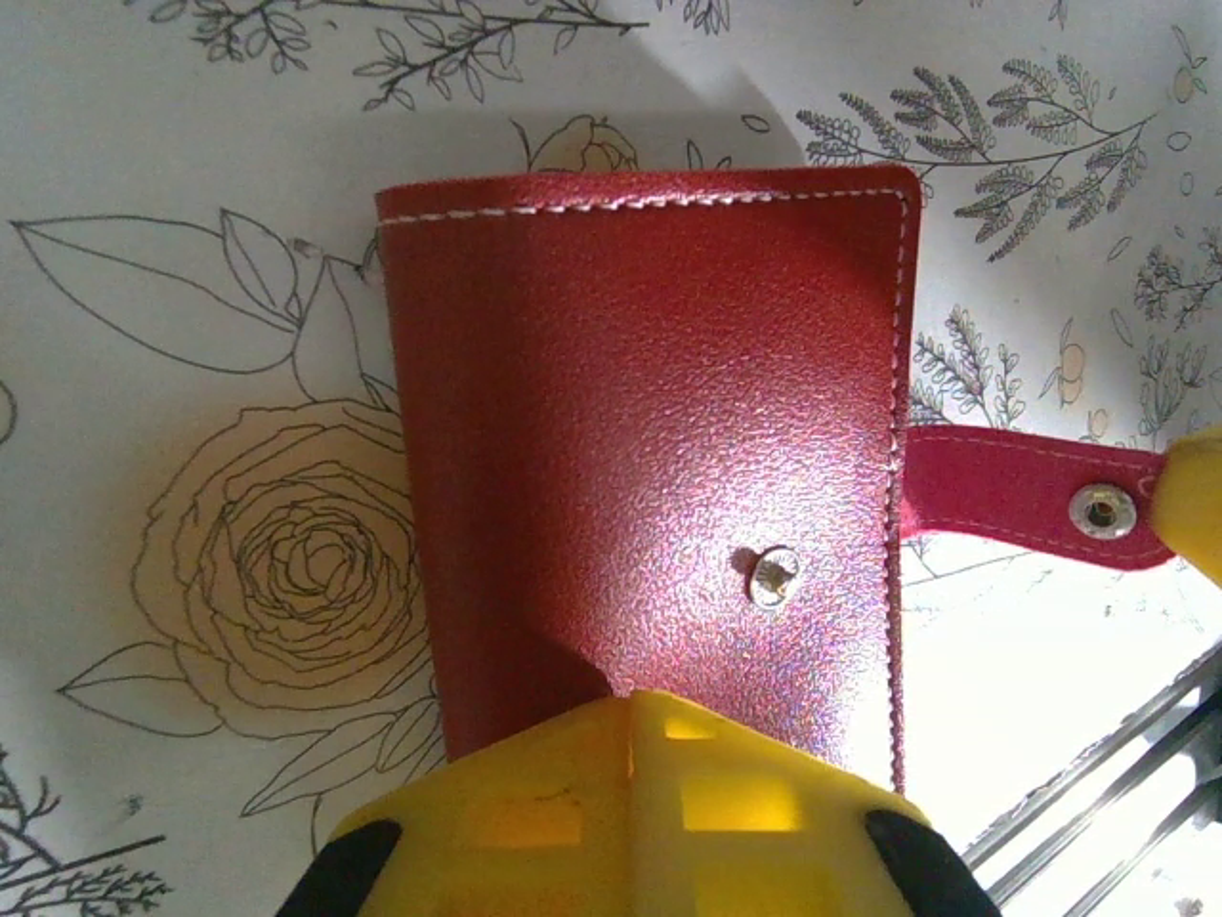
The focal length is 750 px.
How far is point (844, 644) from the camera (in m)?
0.110
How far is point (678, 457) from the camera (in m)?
0.088
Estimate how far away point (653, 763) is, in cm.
7.3
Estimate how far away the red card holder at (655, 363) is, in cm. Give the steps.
Physical size ≈ 6.0 cm
Opposite edges: (632, 689), (650, 175)
Size in the image = √((650 - 632)² + (689 - 175)²) = 514 px
Distance from the camera = focal length × physical size / size in the image = 750 × 6.0 / 514 = 8.8 cm
